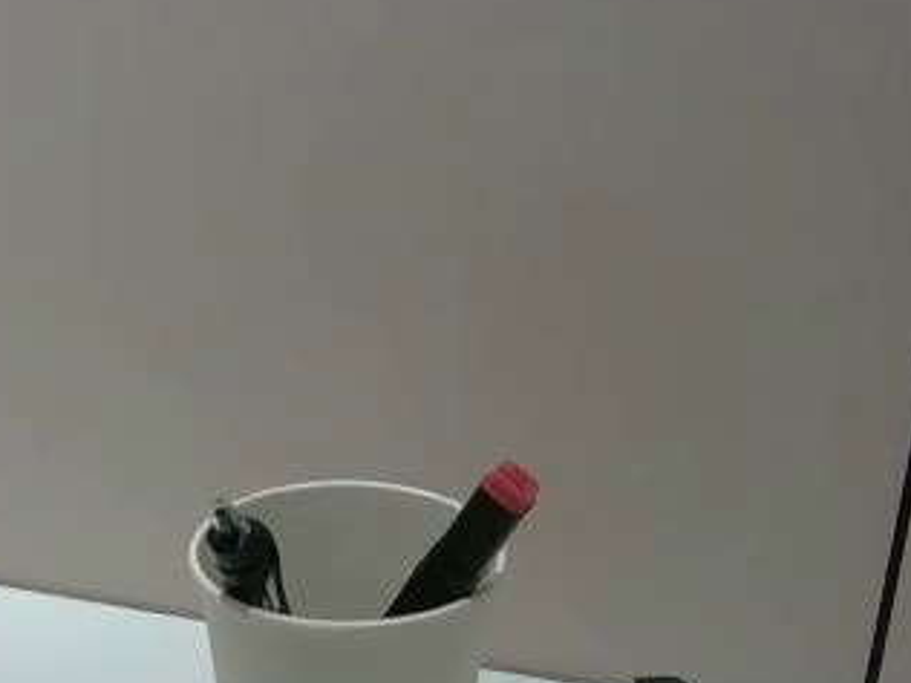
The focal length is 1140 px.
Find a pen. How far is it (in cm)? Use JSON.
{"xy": [456, 560], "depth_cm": 27.4}
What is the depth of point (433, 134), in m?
0.38
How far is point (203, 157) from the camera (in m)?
0.41
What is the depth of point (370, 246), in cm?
40.3
